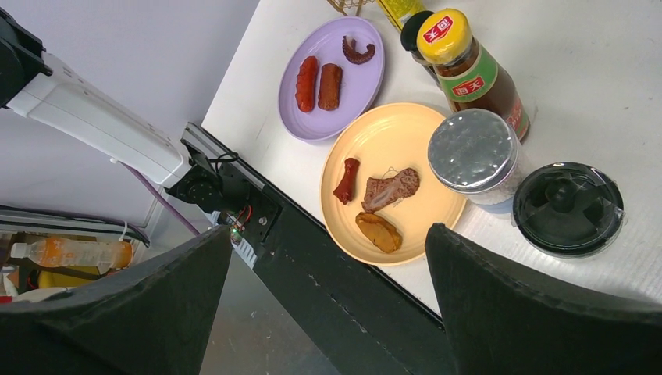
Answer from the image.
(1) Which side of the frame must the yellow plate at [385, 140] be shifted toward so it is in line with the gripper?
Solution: Left
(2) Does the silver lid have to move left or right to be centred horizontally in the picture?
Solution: Left
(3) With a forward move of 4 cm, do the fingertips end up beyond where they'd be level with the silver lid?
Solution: No
